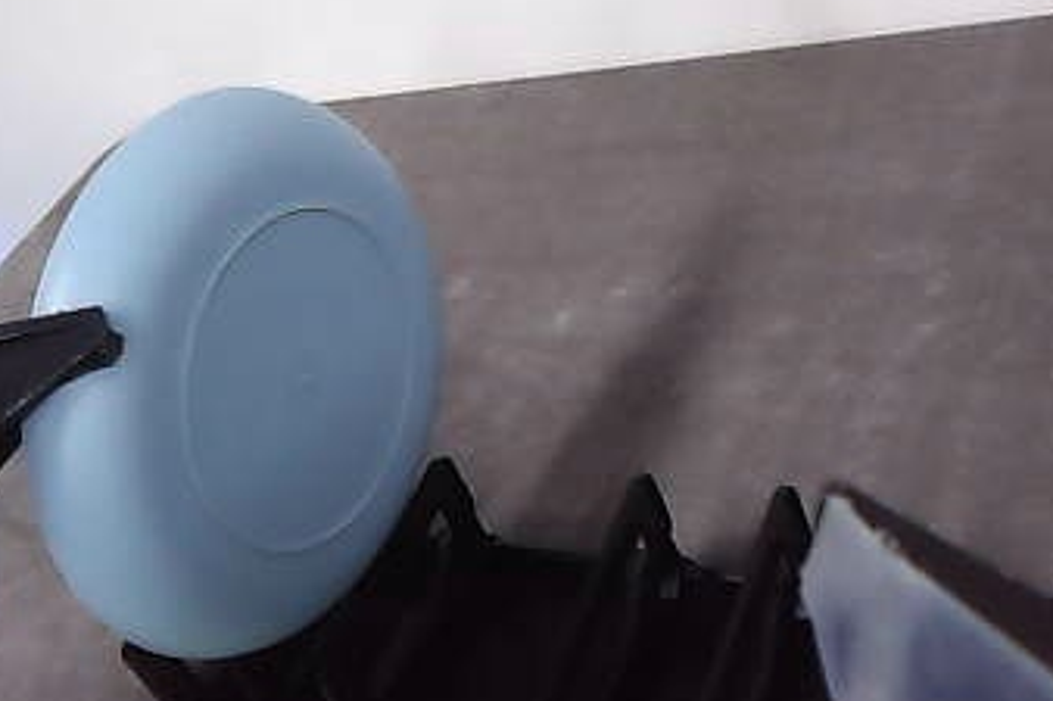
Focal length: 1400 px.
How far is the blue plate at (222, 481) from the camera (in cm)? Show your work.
True size: about 17.6 cm
Opposite edges: (212, 655), (255, 93)
Apparent size = sqrt((255 - 212)^2 + (655 - 93)^2) = 564 px
Depth = focal length * true size / apparent size = 1400 * 17.6 / 564 = 43.7 cm
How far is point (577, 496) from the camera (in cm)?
62.4
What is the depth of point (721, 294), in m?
0.69
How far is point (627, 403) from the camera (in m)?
0.66
